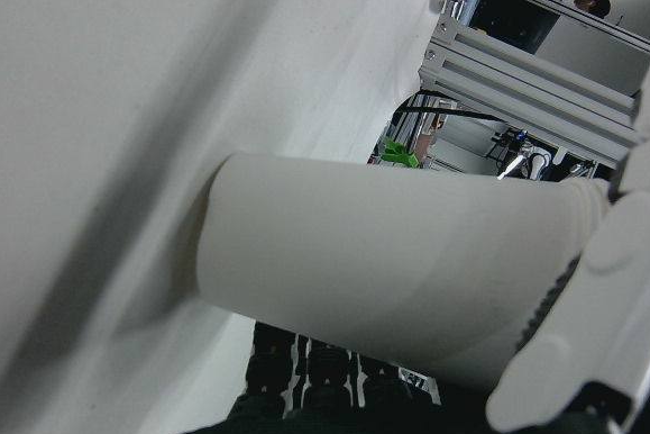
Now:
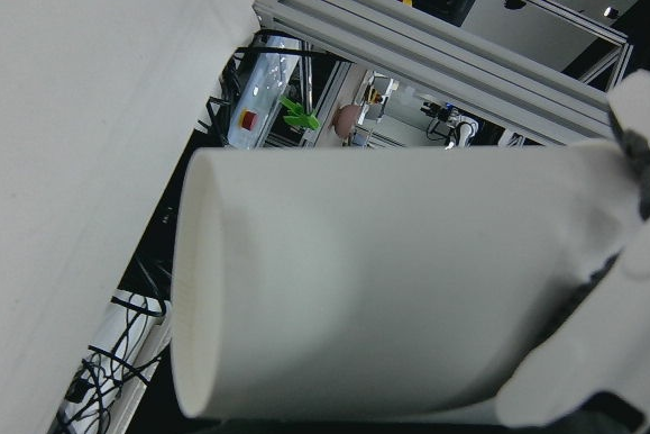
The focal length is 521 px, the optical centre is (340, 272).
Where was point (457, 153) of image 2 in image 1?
moved
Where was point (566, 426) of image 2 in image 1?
on the gripper
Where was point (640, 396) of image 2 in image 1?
moved
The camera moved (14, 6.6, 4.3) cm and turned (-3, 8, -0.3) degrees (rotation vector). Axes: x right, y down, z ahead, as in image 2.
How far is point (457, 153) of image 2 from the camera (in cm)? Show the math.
In image 1: it moved, so can't triangulate
Estimated depth ≈ 11.9 cm
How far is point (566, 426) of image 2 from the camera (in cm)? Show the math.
In image 1: it moves with the camera, so can't triangulate
Estimated depth ≈ 9.3 cm
